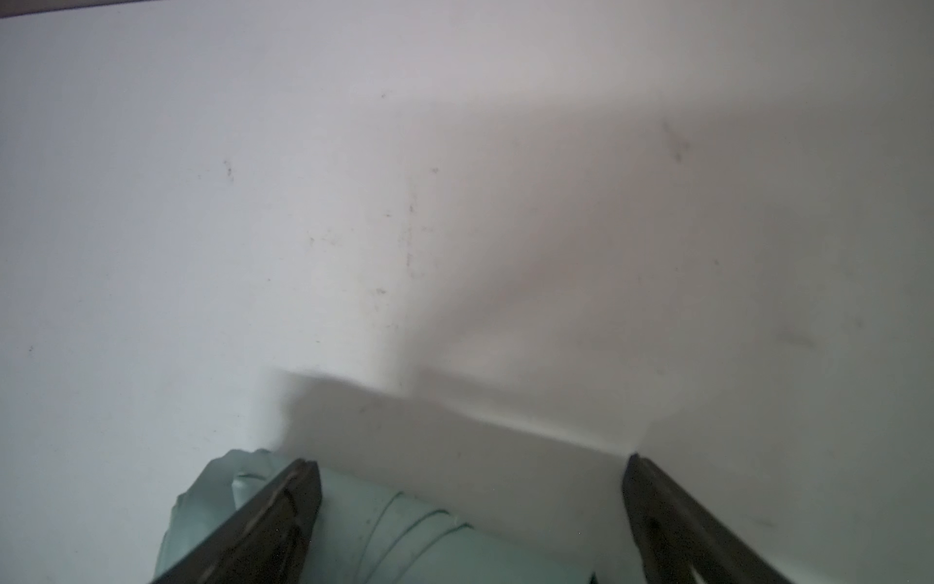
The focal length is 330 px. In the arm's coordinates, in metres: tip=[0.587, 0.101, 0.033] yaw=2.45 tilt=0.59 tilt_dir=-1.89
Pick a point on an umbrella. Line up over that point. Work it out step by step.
Umbrella: at (404, 536)
Spot straight below the gripper: (481, 453)
Gap right in the image ≈ -0.018 m
Gap up in the image ≈ -0.015 m
Image right, in the arm's axes = (cos(yaw), sin(yaw)) = (cos(2.45), sin(2.45)) = (-0.770, 0.638)
Image up, in the arm's axes = (-sin(yaw), cos(yaw)) = (-0.638, -0.770)
Move = gap right * image right + gap up * image up = -0.018 * (-0.770, 0.638) + (-0.015) * (-0.638, -0.770) = (0.023, 0.000) m
Goal = tip + move = (0.587, 0.101) + (0.023, 0.000) = (0.610, 0.101) m
Length of the move = sqrt(0.023^2 + 0.000^2) = 0.023 m
Lined up before the move (within 0.02 m)? 0.023 >= 0.02, so no
